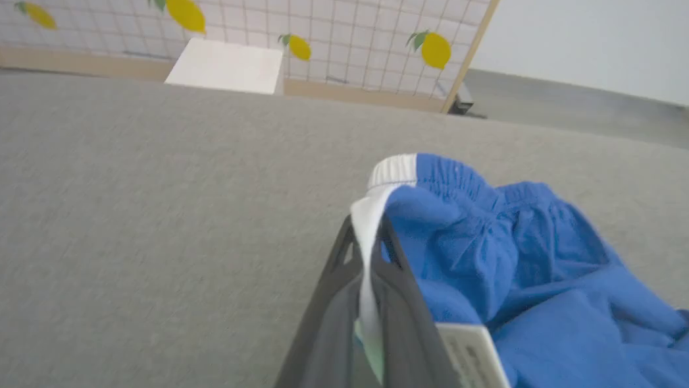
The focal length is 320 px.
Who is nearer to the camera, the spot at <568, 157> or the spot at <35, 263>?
The spot at <35, 263> is closer.
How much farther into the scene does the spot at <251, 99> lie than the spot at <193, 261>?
My estimate is 4.8 in.
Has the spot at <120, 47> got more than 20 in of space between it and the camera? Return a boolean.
true
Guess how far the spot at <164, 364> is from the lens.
6.9 in, roughly.
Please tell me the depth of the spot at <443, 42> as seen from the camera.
The depth is 30.8 in.
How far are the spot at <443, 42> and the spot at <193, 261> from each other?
30.9 in or so.
